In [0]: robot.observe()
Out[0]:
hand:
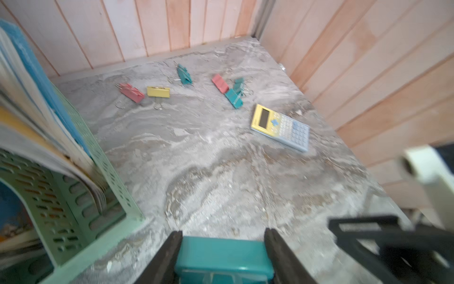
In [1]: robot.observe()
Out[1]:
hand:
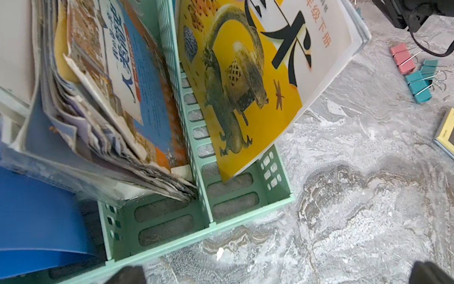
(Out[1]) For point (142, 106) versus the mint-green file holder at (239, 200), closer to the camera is point (142, 106).
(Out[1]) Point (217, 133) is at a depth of 348 mm.
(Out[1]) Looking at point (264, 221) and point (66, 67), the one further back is point (264, 221).
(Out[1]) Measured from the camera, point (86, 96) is 141 mm away.
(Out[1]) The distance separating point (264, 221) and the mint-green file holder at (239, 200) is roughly 39 mm.
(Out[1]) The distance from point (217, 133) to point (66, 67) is 221 mm.
